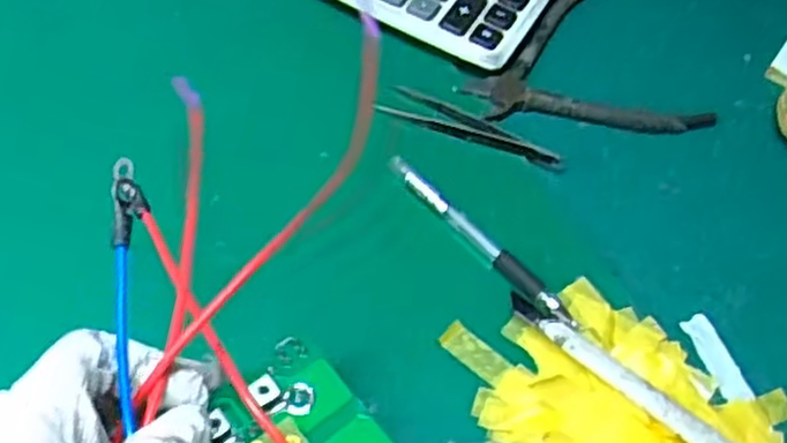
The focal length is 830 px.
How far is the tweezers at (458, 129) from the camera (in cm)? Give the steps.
Opposite edges: (375, 104), (563, 169)
Real size across the view ≈ 11.3 cm
Size in pixels = √((563 - 375)² + (169 - 104)²) = 199 px
Depth = focal length × real size / size in pixels = 830 × 11.3 / 199 = 47.1 cm
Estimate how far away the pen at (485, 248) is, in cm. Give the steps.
Opposite edges: (391, 160), (574, 325)
Real size across the view ≈ 13.1 cm
Size in pixels = √((574 - 391)² + (325 - 160)²) = 246 px
Depth = focal length × real size / size in pixels = 830 × 13.1 / 246 = 44.2 cm
